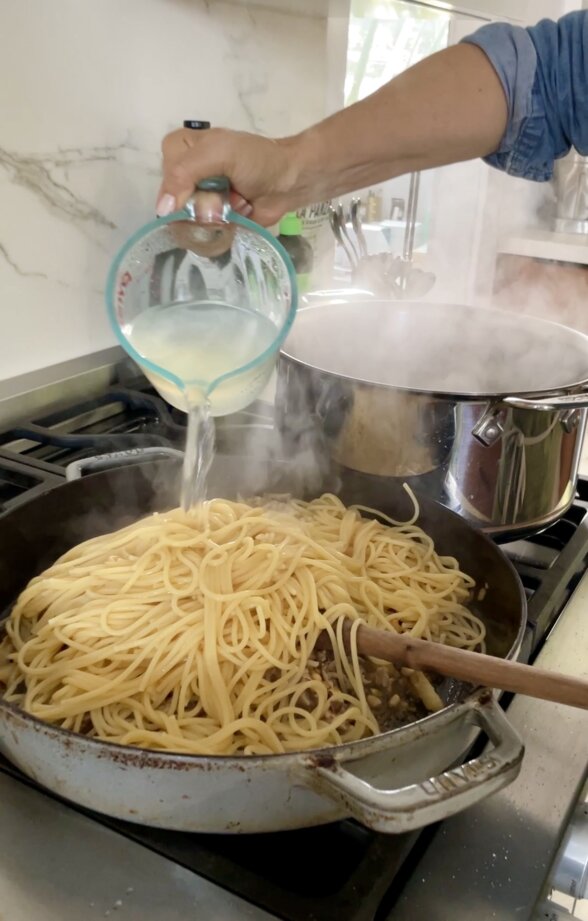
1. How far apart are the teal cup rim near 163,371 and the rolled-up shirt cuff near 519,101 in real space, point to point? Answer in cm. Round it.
About 36 cm apart.
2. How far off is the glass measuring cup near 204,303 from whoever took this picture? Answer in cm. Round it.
Roughly 77 cm from the viewpoint.
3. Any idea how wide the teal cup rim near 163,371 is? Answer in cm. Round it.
About 12 cm, judging by the image.
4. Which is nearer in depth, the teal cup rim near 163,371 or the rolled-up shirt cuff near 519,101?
the teal cup rim
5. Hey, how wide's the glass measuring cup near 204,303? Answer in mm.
Close to 119 mm.
